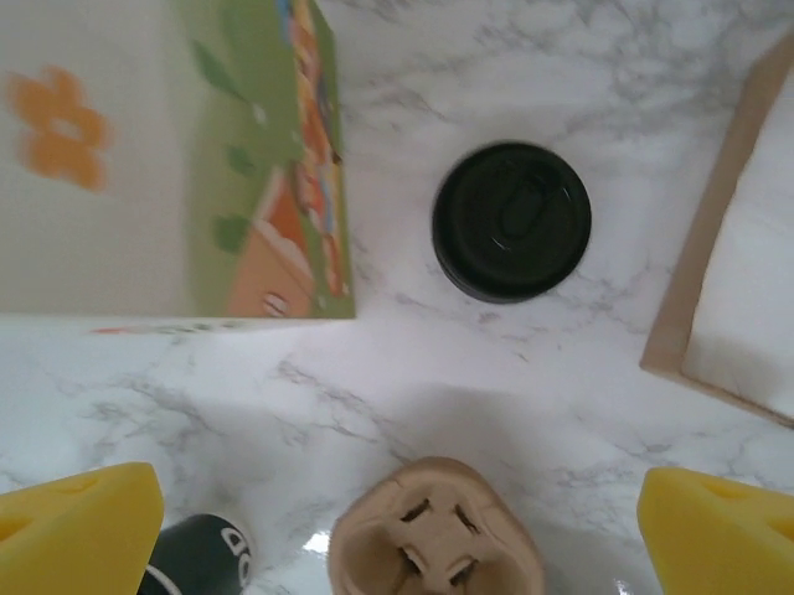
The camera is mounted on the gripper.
In the image from the wrist camera, what shift lines the gripper up on the squat black cylinder at (511, 222) in cm? Use signs: + is right and down. 5.8, -0.2
How far laterally do the gripper fingers have to travel to be aligned with the brown-edged tray at (701, 248) in cm? Count right as positive. 16.5
How much more forward travel do the fingers need to be level with the brown-edged tray at (701, 248) in cm? 18.7
